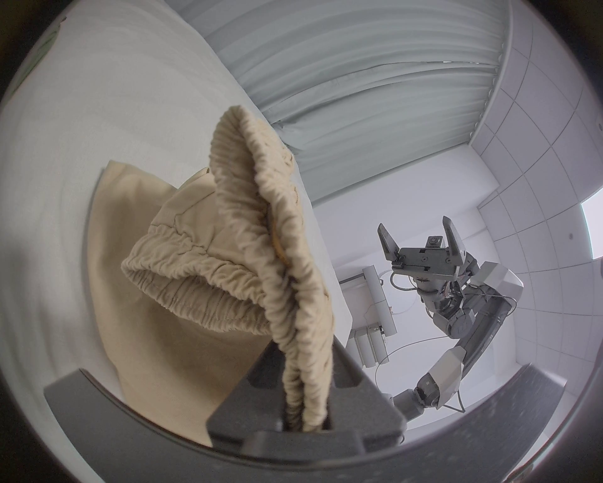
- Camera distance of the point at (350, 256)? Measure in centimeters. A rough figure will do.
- 213 cm.
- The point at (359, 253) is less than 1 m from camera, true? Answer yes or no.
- No.
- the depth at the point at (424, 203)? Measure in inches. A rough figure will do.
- 66 in.
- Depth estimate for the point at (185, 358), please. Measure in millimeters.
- 109 mm.
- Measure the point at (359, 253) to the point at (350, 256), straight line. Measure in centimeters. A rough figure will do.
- 13 cm.
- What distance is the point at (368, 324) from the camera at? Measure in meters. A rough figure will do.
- 2.30 m.
